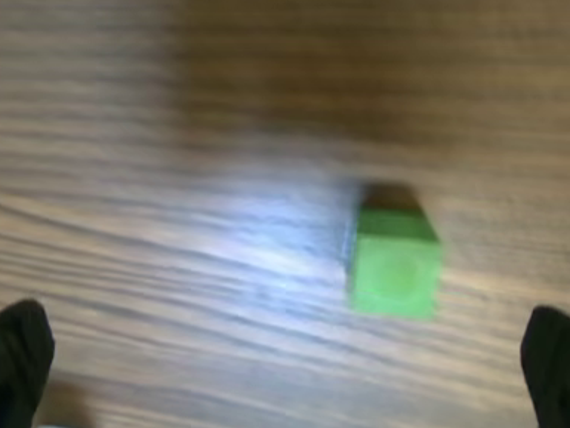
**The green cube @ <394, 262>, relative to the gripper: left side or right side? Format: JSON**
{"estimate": "right"}

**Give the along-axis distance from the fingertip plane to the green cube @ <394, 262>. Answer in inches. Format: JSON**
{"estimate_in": 2.0}

